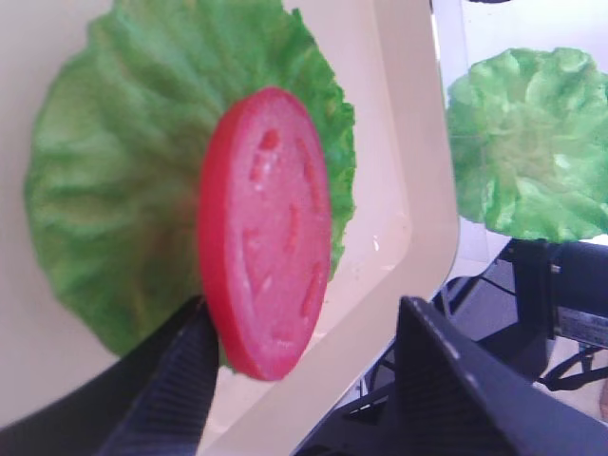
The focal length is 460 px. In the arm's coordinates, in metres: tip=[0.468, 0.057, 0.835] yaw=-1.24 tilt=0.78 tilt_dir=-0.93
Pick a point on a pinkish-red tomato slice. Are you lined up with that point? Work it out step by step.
Pinkish-red tomato slice: pixel (264, 209)
Where the gripper would land if it went straight down: (292, 308)
Error right in the image ≈ -0.010 m
Error up in the image ≈ 0.028 m
Image right, in the arm's axes = (cos(yaw), sin(yaw)) = (cos(-1.24), sin(-1.24)) = (0.325, -0.946)
Image up, in the arm's axes = (-sin(yaw), cos(yaw)) = (0.946, 0.325)
Move = error right × image right + error up × image up = -0.010 × (0.325, -0.946) + 0.028 × (0.946, 0.325) = (0.023, 0.019) m
Goal = tip + move = (0.468, 0.057) + (0.023, 0.019) = (0.491, 0.076) m
Distance to move = √(0.023² + 0.019²) = 0.030 m
Lined up (within 0.02 m)? 0.030 ≥ 0.02, so no
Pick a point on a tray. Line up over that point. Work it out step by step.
Tray: pixel (376, 43)
Where the gripper would land if it went straight down: (292, 308)
Error right in the image ≈ 0.104 m
Error up in the image ≈ 0.088 m
Image right, in the arm's axes = (cos(yaw), sin(yaw)) = (cos(-1.24), sin(-1.24)) = (0.325, -0.946)
Image up, in the arm's axes = (-sin(yaw), cos(yaw)) = (0.946, 0.325)
Move = error right × image right + error up × image up = 0.104 × (0.325, -0.946) + 0.088 × (0.946, 0.325) = (0.117, -0.070) m
Goal = tip + move = (0.468, 0.057) + (0.117, -0.070) = (0.585, -0.013) m
Distance to move = √(0.117² + (-0.070)²) = 0.136 m
Lined up before moving (within 0.02 m)? 0.136 ≥ 0.02, so no
